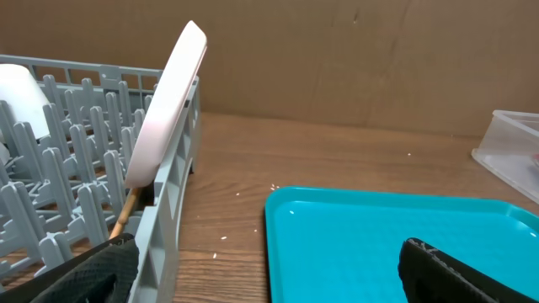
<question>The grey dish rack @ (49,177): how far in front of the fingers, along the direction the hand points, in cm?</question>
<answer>15.6 cm</answer>
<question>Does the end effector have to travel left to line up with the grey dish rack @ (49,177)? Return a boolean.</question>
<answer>true</answer>
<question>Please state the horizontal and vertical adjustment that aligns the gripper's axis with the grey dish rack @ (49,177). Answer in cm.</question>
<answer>left 21.6 cm; down 6.7 cm</answer>
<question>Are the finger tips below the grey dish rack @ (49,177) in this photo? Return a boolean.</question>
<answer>true</answer>
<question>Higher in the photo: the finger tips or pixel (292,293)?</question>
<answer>the finger tips</answer>
